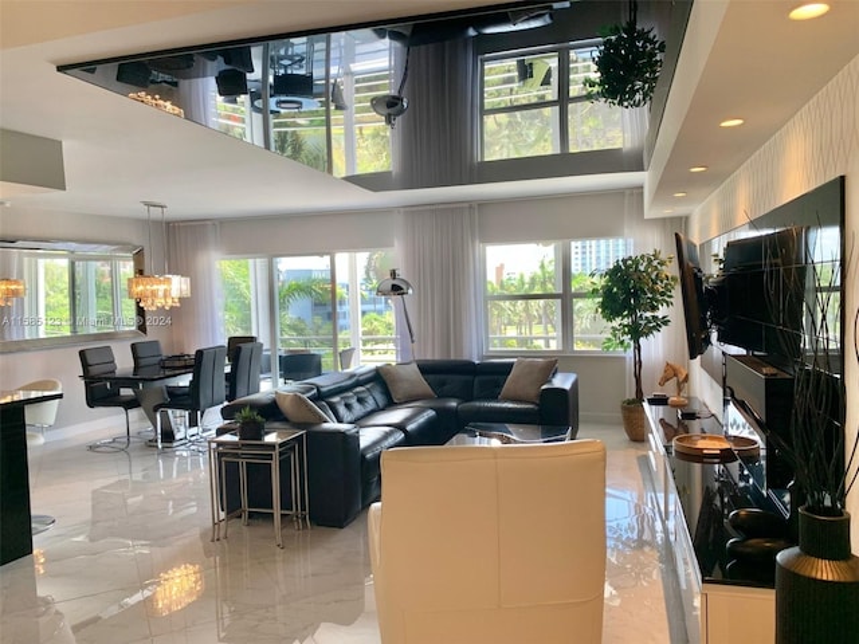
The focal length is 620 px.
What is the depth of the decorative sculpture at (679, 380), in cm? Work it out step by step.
Edge pixels: (675, 363), (672, 405)
Real size ≈ 35.6 cm
Size in the image = √((675 - 672)² + (405 - 363)²) = 42 px
Depth = focal length × real size / size in the image = 620 × 35.6 / 42 = 525.5 cm
